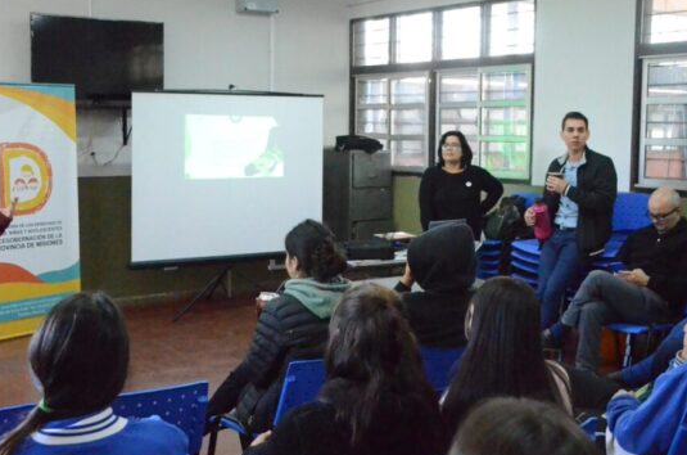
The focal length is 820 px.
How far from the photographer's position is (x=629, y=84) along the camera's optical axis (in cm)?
603

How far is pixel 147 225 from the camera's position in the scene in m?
6.24

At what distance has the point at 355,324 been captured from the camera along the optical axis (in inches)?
73.6

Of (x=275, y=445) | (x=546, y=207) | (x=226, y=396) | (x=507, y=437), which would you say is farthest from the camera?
(x=546, y=207)

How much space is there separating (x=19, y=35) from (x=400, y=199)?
3.68 metres

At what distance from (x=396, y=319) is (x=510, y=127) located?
17.5 ft

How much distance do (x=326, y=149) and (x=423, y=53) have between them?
4.33ft

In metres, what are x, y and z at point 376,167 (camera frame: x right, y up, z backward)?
(0.31, 0.56, -7.67)

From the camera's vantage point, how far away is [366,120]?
8378 mm

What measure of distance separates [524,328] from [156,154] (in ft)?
15.3

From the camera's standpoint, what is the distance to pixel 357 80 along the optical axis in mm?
8392

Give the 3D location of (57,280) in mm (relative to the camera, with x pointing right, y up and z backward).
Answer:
(-2102, -391, -5969)

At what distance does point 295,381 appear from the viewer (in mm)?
2479

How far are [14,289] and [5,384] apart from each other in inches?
46.0

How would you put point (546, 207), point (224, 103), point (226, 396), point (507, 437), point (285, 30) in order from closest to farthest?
point (507, 437) → point (226, 396) → point (546, 207) → point (224, 103) → point (285, 30)

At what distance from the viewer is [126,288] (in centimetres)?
691

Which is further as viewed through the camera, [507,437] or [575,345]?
[575,345]

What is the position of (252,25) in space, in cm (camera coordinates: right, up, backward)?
(-85, 189, -760)

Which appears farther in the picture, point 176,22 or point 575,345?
point 176,22

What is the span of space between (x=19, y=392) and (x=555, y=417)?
14.1 feet

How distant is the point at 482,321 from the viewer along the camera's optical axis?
2019 mm

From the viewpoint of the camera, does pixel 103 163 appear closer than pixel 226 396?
No

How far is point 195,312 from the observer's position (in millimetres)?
6545
